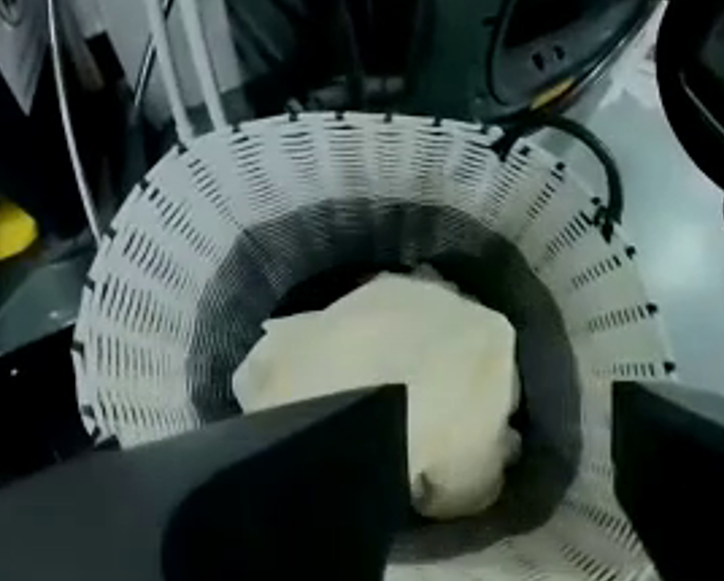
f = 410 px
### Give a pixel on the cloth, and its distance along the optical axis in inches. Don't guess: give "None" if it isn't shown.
column 387, row 368, 17.9 inches

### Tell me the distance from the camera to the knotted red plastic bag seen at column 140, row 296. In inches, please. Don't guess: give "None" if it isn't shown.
None

